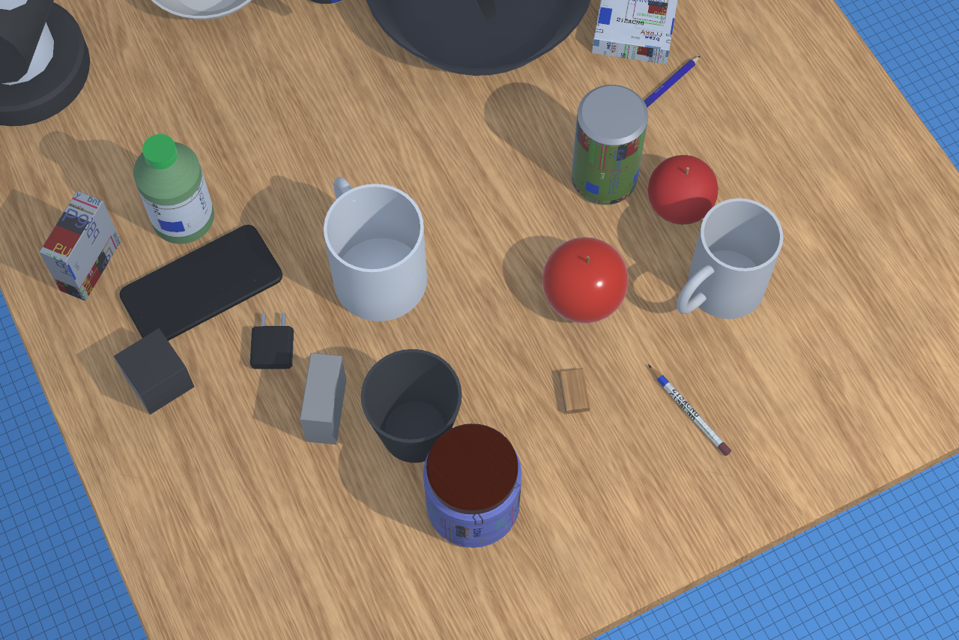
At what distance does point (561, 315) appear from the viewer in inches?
59.33

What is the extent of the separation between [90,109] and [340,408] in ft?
1.403

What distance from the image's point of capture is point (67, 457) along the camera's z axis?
2175 millimetres

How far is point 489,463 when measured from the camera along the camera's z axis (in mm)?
1365

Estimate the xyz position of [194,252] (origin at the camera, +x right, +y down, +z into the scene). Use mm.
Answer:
(-277, -65, 1559)

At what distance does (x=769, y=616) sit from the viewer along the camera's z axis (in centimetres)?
208.1

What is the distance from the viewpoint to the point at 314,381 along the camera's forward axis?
1.447 meters

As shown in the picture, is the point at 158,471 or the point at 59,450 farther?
the point at 59,450

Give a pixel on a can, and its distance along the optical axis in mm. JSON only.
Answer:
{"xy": [608, 144], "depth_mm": 1481}

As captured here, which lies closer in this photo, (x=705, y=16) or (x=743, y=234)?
(x=743, y=234)

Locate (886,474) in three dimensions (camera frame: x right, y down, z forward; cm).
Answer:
(37.3, 14.2, 147.0)

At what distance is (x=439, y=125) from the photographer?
162.8cm

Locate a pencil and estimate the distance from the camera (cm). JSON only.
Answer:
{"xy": [691, 412], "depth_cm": 148.8}

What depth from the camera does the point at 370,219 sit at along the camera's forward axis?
1533 mm

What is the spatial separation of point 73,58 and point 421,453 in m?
0.557

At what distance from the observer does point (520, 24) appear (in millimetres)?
1675

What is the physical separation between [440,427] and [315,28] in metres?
0.467

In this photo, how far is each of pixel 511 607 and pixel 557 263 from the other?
0.317m
